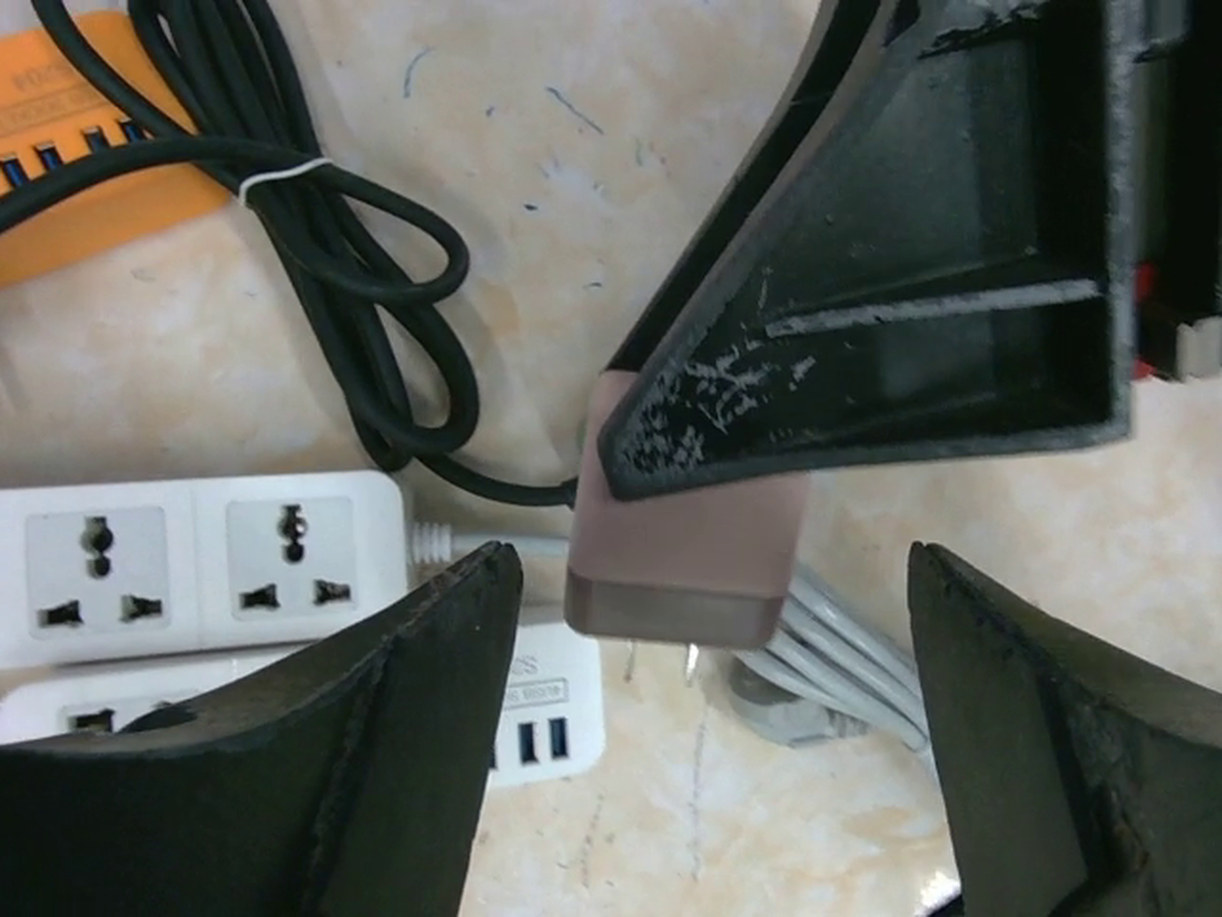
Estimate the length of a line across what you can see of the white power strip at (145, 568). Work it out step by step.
Real span ≈ 4.7 cm
Edge pixels: (141, 484), (151, 654)
Span in the image = √((151 − 141)² + (654 − 484)²) = 170 px
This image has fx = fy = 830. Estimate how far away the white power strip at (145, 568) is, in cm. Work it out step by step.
Distance = focal length × real span ÷ span in the image = 830 × 4.7 ÷ 170 = 22.9 cm
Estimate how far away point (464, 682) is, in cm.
11.7
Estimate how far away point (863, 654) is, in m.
0.28
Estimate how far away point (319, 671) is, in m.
0.09
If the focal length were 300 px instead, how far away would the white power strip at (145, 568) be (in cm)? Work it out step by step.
Distance = focal length × real span ÷ span in the image = 300 × 4.7 ÷ 170 = 8.3 cm
